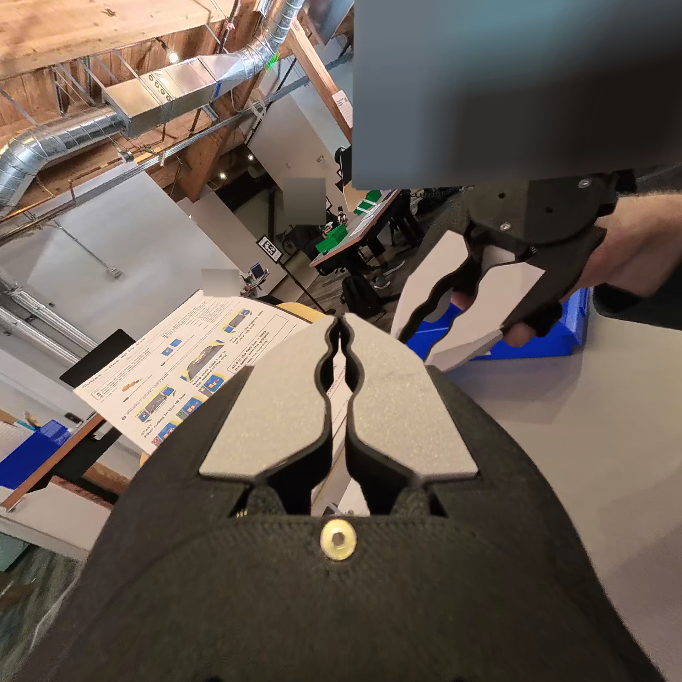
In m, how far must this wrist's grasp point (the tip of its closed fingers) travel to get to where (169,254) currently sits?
4.873

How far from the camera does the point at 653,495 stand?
0.923 ft

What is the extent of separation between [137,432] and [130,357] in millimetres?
179

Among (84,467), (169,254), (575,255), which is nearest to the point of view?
(575,255)

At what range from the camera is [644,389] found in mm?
346

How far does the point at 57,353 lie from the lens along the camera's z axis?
125.09 inches

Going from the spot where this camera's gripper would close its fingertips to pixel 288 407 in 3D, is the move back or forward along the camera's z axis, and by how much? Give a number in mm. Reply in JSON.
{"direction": "back", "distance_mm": 64}

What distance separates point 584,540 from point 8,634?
5.345 meters

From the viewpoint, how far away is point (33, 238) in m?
3.303

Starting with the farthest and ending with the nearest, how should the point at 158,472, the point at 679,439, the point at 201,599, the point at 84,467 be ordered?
the point at 84,467, the point at 679,439, the point at 158,472, the point at 201,599

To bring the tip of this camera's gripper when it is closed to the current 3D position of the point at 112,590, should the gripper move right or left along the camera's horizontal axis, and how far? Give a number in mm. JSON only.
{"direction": "left", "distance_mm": 37}

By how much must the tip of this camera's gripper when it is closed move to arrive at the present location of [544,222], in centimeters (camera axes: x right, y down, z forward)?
(11.7, -5.8, 2.3)

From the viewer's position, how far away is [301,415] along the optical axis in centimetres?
7.6

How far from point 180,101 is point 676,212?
4.008 m

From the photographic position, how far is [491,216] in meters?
0.183

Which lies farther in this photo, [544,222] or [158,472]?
[544,222]

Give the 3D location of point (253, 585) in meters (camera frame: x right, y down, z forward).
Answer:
(-0.013, 0.037, 0.044)

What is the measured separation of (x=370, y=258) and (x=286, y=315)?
370.4 cm

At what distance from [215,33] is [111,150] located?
6.252 feet

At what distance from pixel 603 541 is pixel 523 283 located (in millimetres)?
300

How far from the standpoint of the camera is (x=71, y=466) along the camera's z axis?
1.156 meters

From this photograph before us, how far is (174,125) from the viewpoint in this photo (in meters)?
4.407

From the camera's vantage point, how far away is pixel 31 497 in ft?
8.909

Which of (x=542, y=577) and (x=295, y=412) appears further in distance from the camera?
(x=295, y=412)

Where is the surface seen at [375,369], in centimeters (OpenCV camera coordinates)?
(1.1, 0.9, 9.3)

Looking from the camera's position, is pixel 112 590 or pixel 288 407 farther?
pixel 288 407

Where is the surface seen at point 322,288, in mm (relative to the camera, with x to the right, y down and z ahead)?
(-315, -901, 4923)
